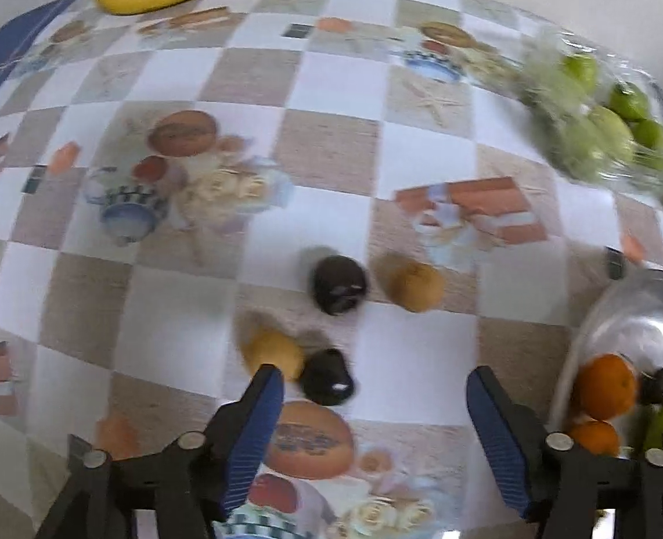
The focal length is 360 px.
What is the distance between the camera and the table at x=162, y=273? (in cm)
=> 18.8cm
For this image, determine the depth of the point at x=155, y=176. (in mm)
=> 205mm
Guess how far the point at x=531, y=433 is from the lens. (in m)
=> 0.072m
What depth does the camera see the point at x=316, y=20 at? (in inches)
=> 10.3in
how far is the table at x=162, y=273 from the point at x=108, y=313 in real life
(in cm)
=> 4.2cm
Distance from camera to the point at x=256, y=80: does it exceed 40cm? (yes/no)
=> no
